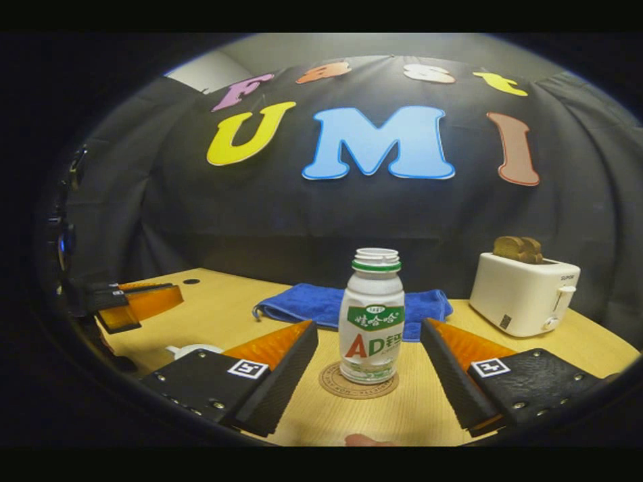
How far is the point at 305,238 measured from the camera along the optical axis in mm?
573

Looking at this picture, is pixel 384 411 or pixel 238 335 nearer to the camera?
pixel 384 411

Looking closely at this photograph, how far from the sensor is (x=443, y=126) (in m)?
0.426

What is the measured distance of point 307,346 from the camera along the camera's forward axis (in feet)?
0.387

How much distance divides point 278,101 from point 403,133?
41.0 centimetres

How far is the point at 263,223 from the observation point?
1.991 feet

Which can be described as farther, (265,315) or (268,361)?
(265,315)

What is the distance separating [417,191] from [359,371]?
0.439 m

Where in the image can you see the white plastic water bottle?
[372, 324]

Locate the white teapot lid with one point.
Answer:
(179, 351)

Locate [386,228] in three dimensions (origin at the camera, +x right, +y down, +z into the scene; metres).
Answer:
(0.150, -0.037, 0.504)

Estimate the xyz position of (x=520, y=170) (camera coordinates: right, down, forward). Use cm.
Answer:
(49.0, -22.5, 36.8)

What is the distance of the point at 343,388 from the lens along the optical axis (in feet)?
0.632

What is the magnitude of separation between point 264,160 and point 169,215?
43.7 centimetres

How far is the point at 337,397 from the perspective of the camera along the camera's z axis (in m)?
0.178

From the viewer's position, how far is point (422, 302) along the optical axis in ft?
1.235

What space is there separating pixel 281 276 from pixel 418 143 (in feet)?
1.750

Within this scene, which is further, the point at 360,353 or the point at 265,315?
the point at 265,315

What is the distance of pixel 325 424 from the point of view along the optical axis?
137mm
